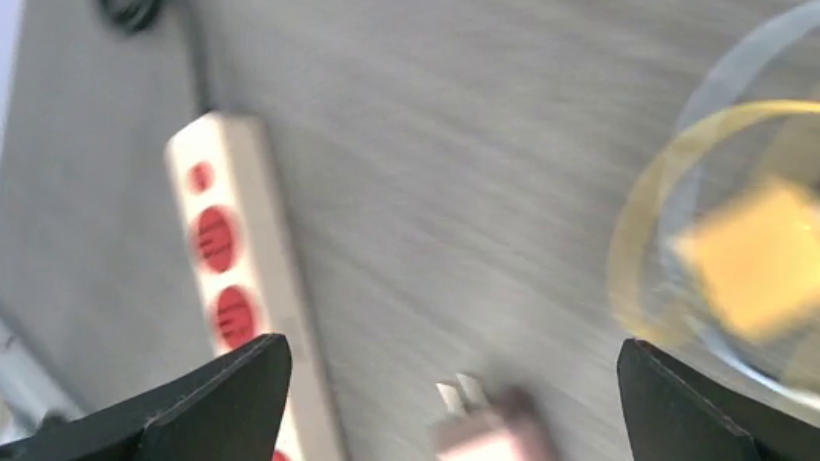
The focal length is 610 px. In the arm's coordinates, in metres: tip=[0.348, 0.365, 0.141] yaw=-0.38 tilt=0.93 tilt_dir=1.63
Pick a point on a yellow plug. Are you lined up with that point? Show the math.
Yellow plug: pixel (768, 259)
Going straight down, the gripper lands at: (604, 306)
Offset right in the image ~ 0.063 m
Offset up in the image ~ 0.022 m
Image right, in the arm's axes = (cos(yaw), sin(yaw)) = (cos(-0.38), sin(-0.38)) = (0.929, -0.371)
Image up, in the arm's axes = (-sin(yaw), cos(yaw)) = (0.371, 0.929)
Move = offset right * image right + offset up * image up = 0.063 * (0.929, -0.371) + 0.022 * (0.371, 0.929) = (0.067, -0.003) m
New position = tip + move = (0.348, 0.365) + (0.067, -0.003) = (0.415, 0.362) m
Distance to move = sqrt(0.067**2 + (-0.003)**2) = 0.067 m
Lined up (within 0.02 m)? 0.067 >= 0.02, so no
